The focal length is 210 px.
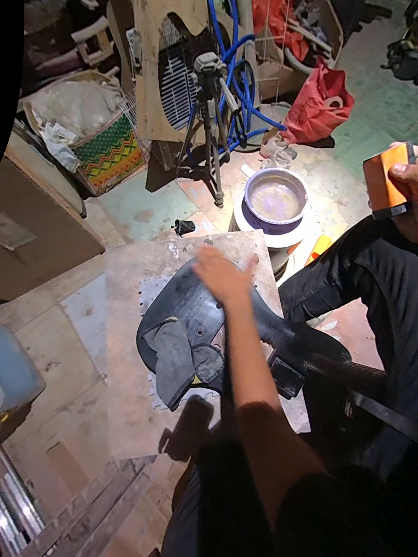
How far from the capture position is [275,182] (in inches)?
28.38

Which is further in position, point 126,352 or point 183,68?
point 183,68

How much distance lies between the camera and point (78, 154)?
2.901 ft

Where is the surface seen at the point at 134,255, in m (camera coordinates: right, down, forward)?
(-0.206, -0.063, 0.592)

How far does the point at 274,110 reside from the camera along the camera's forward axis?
1.315 meters

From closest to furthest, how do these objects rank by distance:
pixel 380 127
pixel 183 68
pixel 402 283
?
1. pixel 402 283
2. pixel 183 68
3. pixel 380 127

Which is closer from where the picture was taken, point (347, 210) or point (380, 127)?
point (347, 210)

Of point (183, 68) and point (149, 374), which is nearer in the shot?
point (149, 374)

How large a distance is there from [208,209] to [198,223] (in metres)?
0.096

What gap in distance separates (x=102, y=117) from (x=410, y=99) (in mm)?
1774

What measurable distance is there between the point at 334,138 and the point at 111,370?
62.25 inches

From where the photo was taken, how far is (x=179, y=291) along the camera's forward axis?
50.9 cm

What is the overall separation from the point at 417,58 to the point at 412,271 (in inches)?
74.14

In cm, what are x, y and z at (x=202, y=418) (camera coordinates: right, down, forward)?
(-1.5, 33.1, 50.5)

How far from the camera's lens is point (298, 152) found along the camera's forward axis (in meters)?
1.208

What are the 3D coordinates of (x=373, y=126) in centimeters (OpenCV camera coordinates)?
(97.8, -90.7, 127.4)

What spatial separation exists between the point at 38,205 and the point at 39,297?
45.4cm

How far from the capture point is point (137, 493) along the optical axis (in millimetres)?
709

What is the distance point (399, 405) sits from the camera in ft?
1.151

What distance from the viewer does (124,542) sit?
687 mm

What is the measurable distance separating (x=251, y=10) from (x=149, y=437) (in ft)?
5.486

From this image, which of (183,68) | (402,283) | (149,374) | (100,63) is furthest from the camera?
(100,63)

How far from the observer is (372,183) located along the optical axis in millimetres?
318
